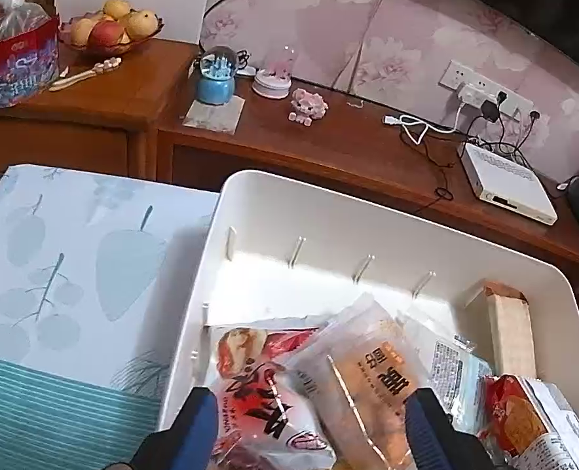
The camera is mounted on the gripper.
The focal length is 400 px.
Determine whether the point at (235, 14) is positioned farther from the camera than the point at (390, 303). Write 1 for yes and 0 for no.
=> 1
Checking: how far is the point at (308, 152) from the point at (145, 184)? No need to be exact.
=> Roughly 0.64 m in a straight line.
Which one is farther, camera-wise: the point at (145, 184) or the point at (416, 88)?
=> The point at (416, 88) lies farther out.
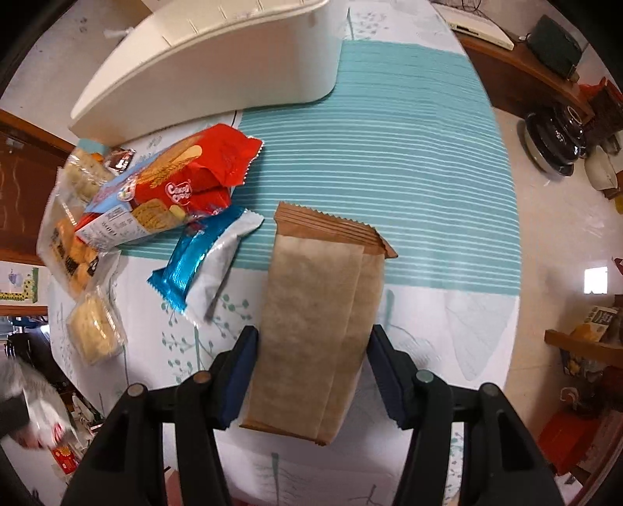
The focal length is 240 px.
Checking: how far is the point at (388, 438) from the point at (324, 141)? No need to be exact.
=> Roughly 0.21 m in a straight line.
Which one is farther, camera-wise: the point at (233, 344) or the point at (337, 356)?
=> The point at (233, 344) lies farther out.
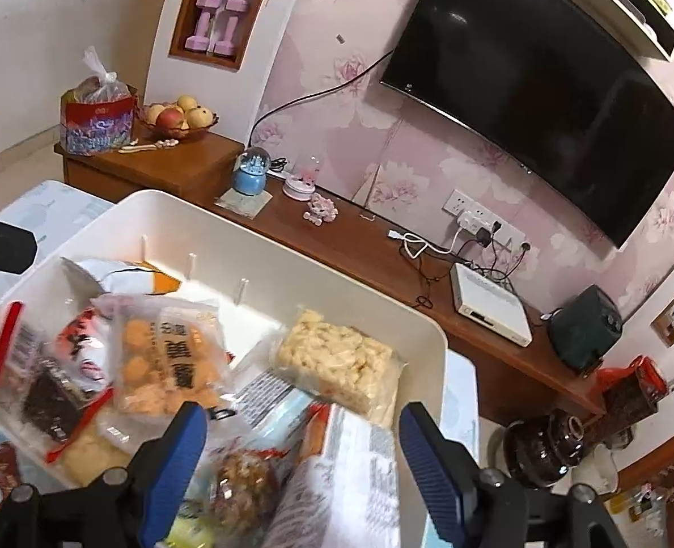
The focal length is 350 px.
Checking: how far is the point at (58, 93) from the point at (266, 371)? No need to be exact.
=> Roughly 2.36 m in a straight line.
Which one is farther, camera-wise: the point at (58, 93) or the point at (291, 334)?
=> The point at (58, 93) lies farther out.
